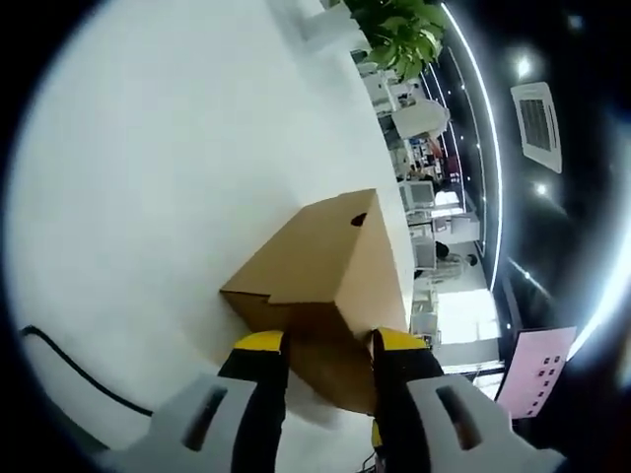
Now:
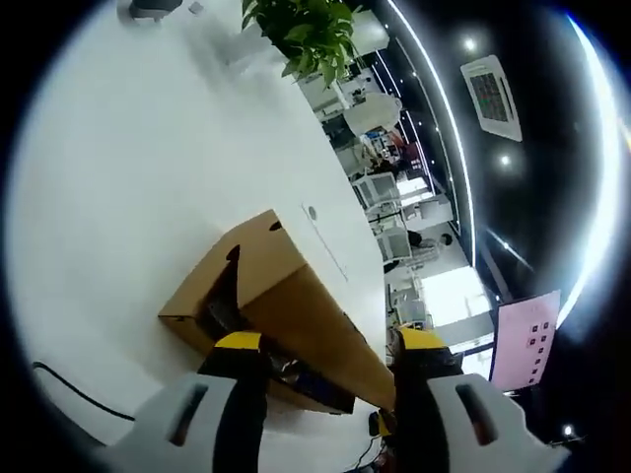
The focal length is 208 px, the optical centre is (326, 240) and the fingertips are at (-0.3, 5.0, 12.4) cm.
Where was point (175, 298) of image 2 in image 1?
[241, 272]
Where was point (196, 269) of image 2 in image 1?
[270, 242]
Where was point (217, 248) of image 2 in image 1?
[294, 223]
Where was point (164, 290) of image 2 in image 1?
[233, 258]
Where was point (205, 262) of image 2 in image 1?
[280, 236]
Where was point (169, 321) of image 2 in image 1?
[230, 296]
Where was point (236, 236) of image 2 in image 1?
[318, 212]
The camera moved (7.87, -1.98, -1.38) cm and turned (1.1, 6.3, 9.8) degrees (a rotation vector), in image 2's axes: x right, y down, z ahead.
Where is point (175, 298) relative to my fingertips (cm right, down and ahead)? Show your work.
Same point in image 1: (241, 272)
Lens distortion: too large to triangulate
Depth ≈ 15.9 cm
Right of the camera ≈ -14.8 cm
Down from the camera ≈ 5.7 cm
Offset = (right, down, depth) - fingertips = (-14.8, 5.7, 15.9) - (-0.3, 5.0, 12.4) = (-14.5, 0.7, 3.5) cm
Between the fingers? no
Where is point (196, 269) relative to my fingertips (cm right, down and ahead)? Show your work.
Same point in image 1: (270, 242)
Lens distortion: too large to triangulate
Depth ≈ 19.6 cm
Right of the camera ≈ -14.4 cm
Down from the camera ≈ 3.2 cm
Offset = (right, down, depth) - fingertips = (-14.4, 3.2, 19.6) - (-0.3, 5.0, 12.4) = (-14.1, -1.8, 7.2) cm
Between the fingers? no
